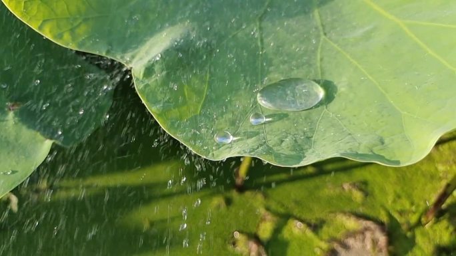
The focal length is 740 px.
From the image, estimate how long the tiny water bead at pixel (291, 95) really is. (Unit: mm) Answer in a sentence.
In real life, the tiny water bead at pixel (291, 95) is about 27 millimetres long.

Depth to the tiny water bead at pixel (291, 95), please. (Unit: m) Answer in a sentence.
The z-distance from the camera to the tiny water bead at pixel (291, 95) is 0.294 metres.

